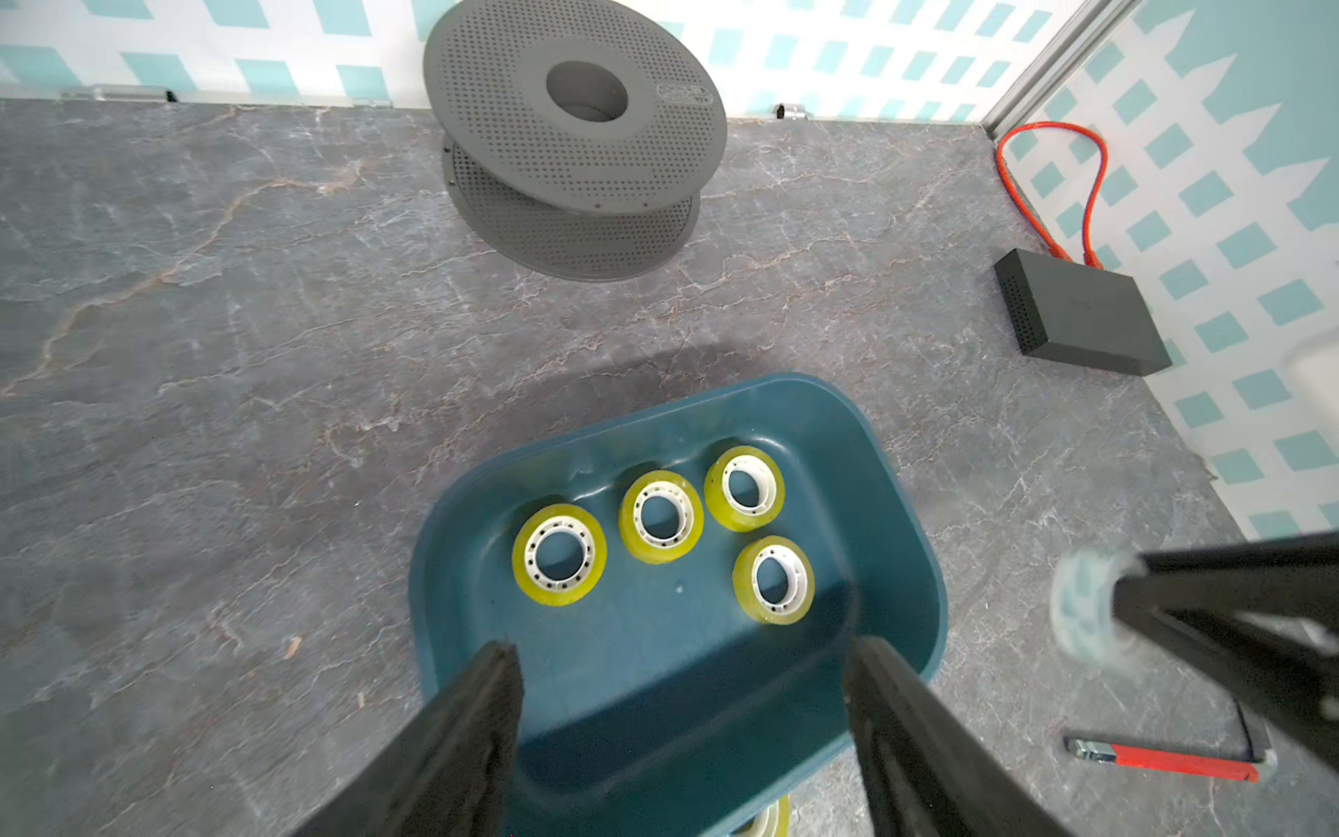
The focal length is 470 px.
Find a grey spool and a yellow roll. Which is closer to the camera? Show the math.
Grey spool: at (574, 100), depth: about 33.3 cm
Yellow roll: at (662, 483), depth: about 27.7 cm
Compare the depths: 27.7 < 33.3
Answer: yellow roll
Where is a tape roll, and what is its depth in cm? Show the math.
Location: (565, 518)
Opposite edges: (512, 555), (606, 555)
Span in the image = 606 - 512 = 94 px
True span: about 4.8 cm
Depth = focal length * true span / span in the image = 470 * 4.8 / 94 = 24.0 cm
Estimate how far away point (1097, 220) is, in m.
0.551
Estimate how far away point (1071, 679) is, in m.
0.323
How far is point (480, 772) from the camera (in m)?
0.081
